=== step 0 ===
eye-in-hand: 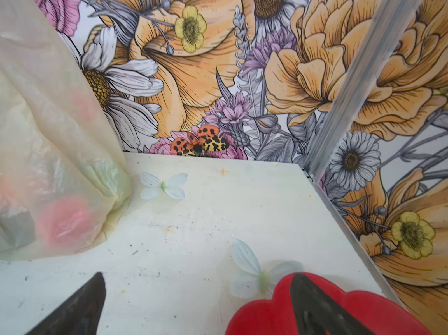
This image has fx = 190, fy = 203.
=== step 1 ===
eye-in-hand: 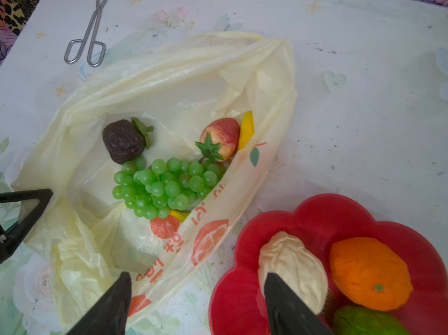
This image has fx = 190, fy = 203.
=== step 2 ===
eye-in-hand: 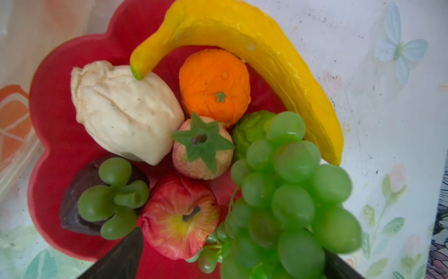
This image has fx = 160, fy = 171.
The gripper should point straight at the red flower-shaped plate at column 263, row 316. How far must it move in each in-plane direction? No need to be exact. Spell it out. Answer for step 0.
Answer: Seven centimetres to the right, twelve centimetres down.
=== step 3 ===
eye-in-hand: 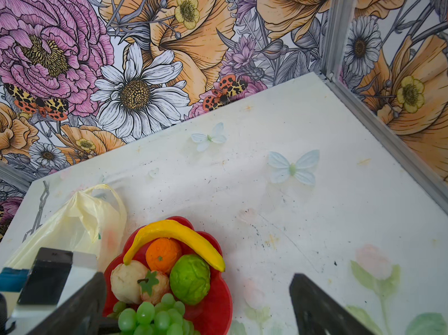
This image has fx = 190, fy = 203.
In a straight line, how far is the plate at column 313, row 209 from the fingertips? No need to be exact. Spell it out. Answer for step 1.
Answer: Nineteen centimetres.
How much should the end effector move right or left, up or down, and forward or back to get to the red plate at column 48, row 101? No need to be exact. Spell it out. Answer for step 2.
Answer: Twelve centimetres to the left, seven centimetres up, five centimetres forward.
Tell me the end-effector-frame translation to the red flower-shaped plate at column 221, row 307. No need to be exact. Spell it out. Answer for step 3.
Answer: Four centimetres to the right, twenty-one centimetres down, eleven centimetres forward.
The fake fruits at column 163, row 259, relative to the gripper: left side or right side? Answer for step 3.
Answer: Left.
